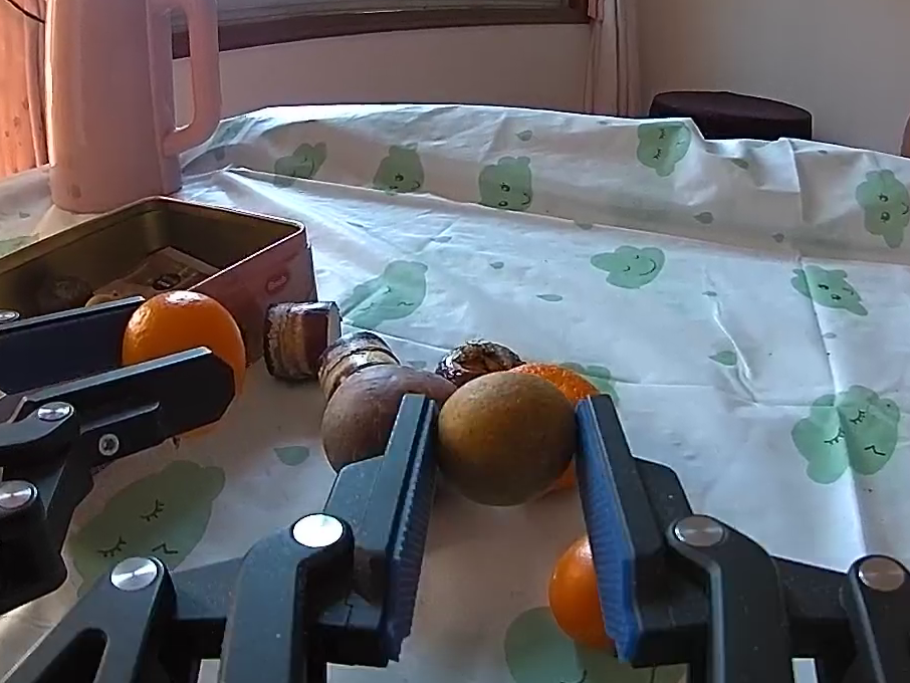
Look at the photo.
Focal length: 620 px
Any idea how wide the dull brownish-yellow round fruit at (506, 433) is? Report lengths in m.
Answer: 0.025
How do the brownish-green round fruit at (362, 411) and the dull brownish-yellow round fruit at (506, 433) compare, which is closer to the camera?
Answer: dull brownish-yellow round fruit
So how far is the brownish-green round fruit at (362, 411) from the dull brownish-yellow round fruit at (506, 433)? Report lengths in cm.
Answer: 8.3
